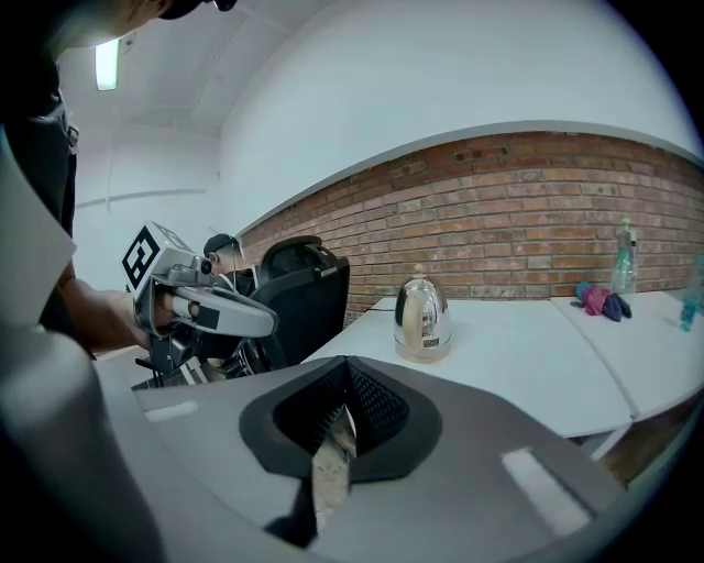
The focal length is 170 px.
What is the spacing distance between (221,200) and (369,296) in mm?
2379

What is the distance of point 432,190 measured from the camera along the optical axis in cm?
66.0

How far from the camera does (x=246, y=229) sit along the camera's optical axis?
1.582 metres

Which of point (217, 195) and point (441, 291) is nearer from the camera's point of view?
point (441, 291)

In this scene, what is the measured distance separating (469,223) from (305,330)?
77.5 centimetres

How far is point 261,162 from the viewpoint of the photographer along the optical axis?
1.149 meters

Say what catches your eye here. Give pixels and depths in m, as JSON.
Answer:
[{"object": "kettle", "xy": [421, 315], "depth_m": 0.361}]

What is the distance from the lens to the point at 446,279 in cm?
71.1

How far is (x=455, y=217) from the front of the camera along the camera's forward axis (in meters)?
0.630

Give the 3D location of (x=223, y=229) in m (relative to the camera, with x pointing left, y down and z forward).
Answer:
(1.727, -0.632, 1.939)

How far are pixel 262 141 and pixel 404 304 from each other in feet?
5.436

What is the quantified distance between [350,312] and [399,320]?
707 millimetres

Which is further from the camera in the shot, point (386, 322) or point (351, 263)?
point (351, 263)

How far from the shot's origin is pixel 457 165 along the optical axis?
56.9cm

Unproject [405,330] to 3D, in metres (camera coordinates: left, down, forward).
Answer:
(-0.138, 0.136, 0.388)

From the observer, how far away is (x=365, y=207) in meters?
0.870

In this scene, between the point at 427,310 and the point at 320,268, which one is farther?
the point at 320,268

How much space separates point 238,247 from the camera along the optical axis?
744 mm
